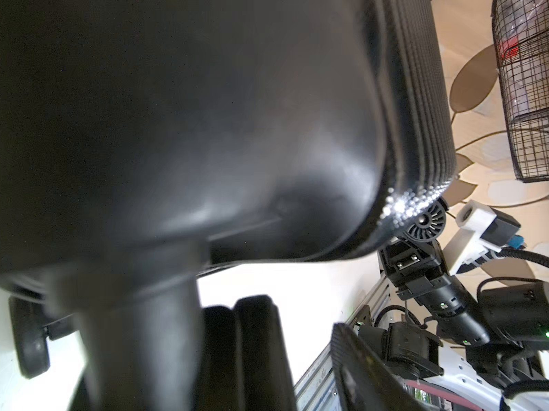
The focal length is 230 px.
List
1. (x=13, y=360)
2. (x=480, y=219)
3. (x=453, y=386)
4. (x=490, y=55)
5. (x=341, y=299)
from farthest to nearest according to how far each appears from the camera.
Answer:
(x=490, y=55)
(x=341, y=299)
(x=453, y=386)
(x=480, y=219)
(x=13, y=360)

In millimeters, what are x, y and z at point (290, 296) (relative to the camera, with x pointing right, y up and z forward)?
(23, -137, 375)

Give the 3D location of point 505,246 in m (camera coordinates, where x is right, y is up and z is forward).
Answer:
(0.292, -0.048, 0.322)

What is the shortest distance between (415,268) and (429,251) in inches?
1.13

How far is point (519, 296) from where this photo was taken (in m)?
0.325

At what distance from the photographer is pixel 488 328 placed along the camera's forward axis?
0.336m

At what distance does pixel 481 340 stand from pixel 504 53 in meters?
0.551

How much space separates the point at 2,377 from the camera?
13.4 cm

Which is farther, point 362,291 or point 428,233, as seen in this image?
point 362,291

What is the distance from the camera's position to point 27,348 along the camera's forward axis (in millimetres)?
139

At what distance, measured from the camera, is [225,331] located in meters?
0.065

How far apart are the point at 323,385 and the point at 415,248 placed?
279 mm

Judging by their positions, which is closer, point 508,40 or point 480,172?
point 508,40

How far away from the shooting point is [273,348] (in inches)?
2.58

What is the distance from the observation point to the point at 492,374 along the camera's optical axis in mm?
348

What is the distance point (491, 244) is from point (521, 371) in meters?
0.163

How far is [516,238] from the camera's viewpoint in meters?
0.313
